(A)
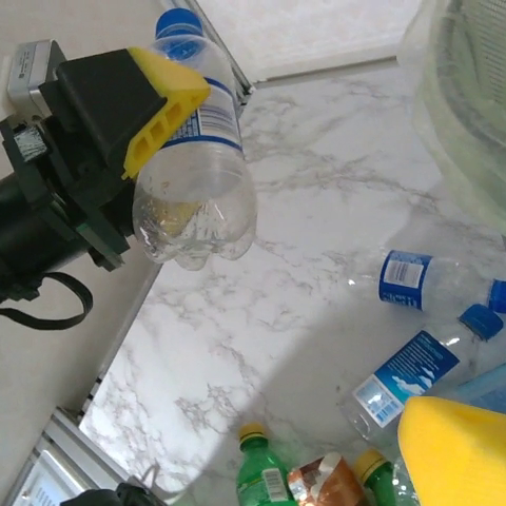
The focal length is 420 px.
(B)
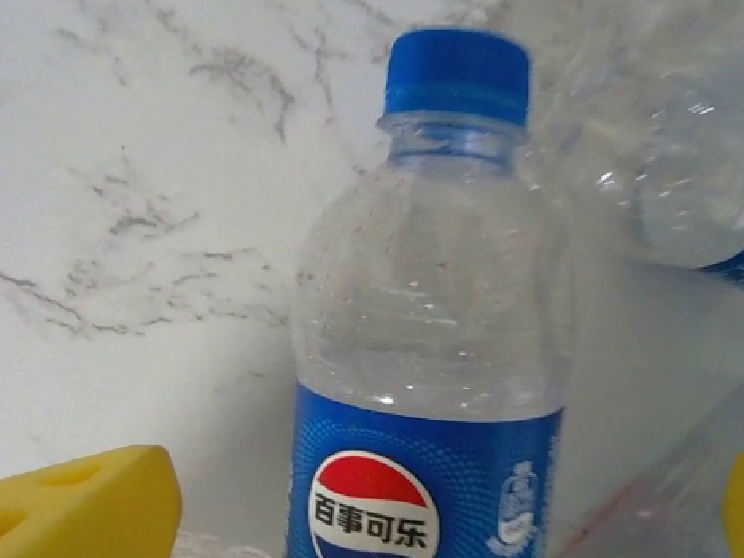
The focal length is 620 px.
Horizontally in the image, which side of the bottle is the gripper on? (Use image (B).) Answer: left
